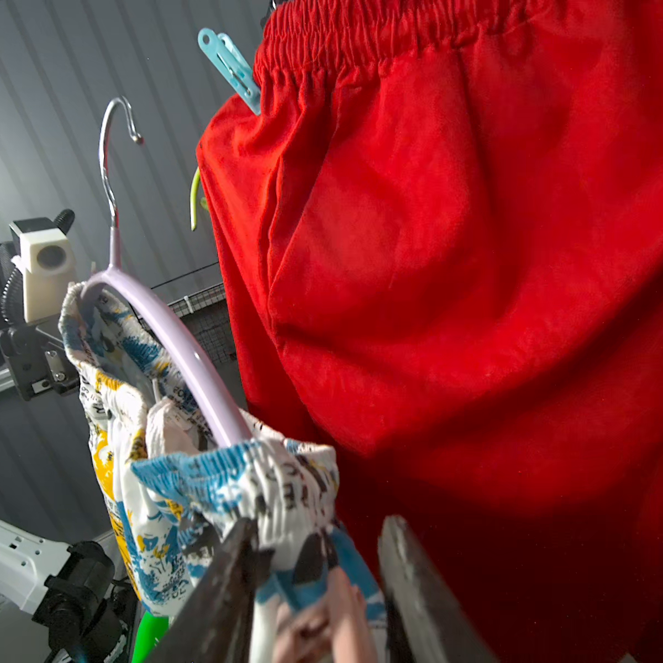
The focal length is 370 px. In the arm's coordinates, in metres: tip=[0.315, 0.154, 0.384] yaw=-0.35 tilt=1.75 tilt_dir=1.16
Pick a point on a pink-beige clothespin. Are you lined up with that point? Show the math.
Pink-beige clothespin: at (343, 609)
Where the gripper would land if lowered straight down: (326, 537)
Error right in the picture ≈ 0.004 m
Error up in the picture ≈ -0.019 m
Picture right, in the arm's axes = (cos(yaw), sin(yaw)) = (cos(-0.35), sin(-0.35)) = (0.939, -0.343)
Picture up, in the arm's axes = (-sin(yaw), cos(yaw)) = (0.343, 0.939)
Move = error right × picture right + error up × picture up = 0.004 × (0.939, -0.343) + (-0.019) × (0.343, 0.939) = (-0.003, -0.019) m
New position = tip + move = (0.315, 0.154) + (-0.003, -0.019) = (0.312, 0.135) m
Distance to move = √((-0.003)² + (-0.019)²) = 0.019 m
Lined up (within 0.02 m)? 0.019 < 0.02, so yes
